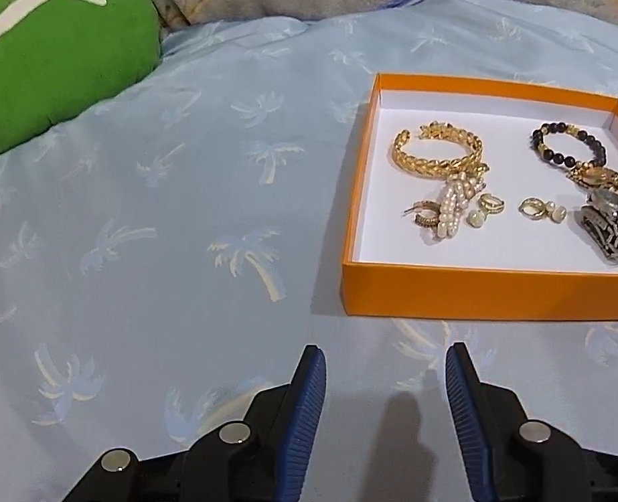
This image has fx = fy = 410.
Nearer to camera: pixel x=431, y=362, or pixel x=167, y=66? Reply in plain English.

It looks like pixel x=431, y=362 is nearer.

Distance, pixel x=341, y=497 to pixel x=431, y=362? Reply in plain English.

~64 mm

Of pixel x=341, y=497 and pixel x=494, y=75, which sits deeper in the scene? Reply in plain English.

Pixel x=494, y=75 is farther.

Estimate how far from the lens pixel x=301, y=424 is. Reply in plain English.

89 mm.

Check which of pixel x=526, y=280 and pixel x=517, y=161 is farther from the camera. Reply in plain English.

Pixel x=517, y=161 is the farther one.

